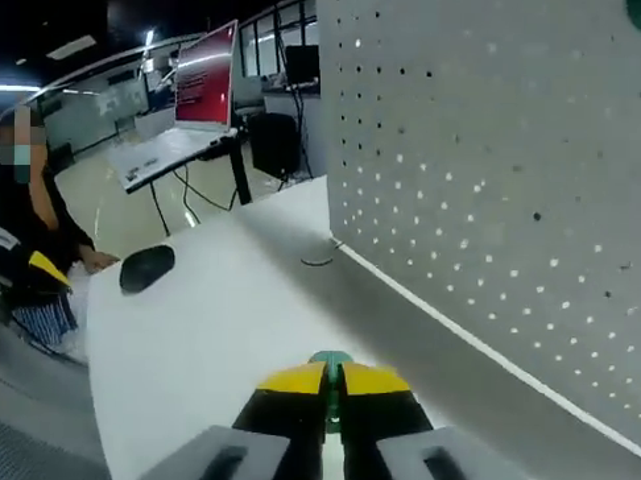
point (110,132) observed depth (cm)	448.0
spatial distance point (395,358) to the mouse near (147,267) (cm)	34.9
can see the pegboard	Y
